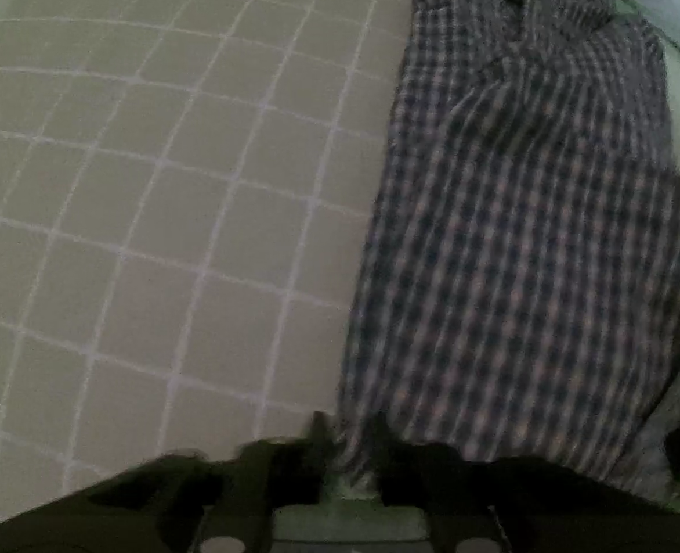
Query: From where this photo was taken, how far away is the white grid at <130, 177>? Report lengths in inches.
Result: About 7.3 in.
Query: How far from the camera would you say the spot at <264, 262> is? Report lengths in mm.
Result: The spot at <264, 262> sits about 190 mm away.
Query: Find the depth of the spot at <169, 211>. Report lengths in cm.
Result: 18.6 cm, roughly.
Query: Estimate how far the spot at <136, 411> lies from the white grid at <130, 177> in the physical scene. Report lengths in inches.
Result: roughly 4.2 in
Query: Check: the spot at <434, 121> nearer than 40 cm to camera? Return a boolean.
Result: true
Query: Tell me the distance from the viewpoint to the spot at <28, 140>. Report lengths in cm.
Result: Looks like 17.6 cm.
